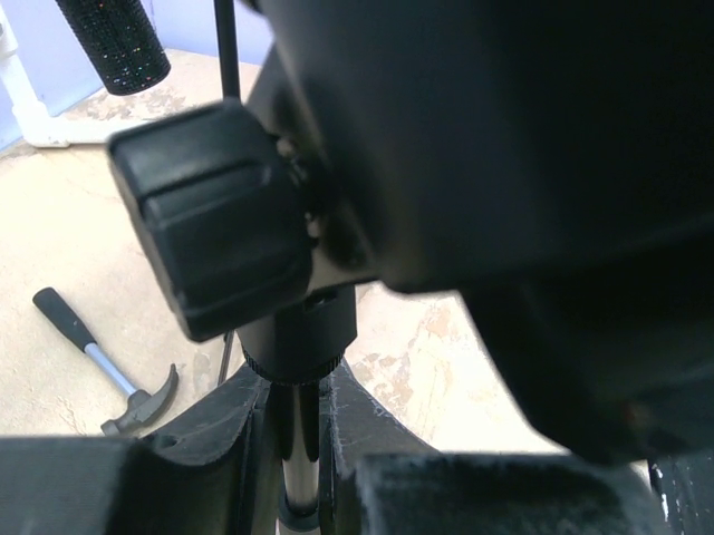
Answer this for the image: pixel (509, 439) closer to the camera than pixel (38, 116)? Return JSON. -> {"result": true}
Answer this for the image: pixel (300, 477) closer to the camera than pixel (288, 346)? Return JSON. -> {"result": false}
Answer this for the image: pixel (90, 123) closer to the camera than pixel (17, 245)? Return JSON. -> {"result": false}
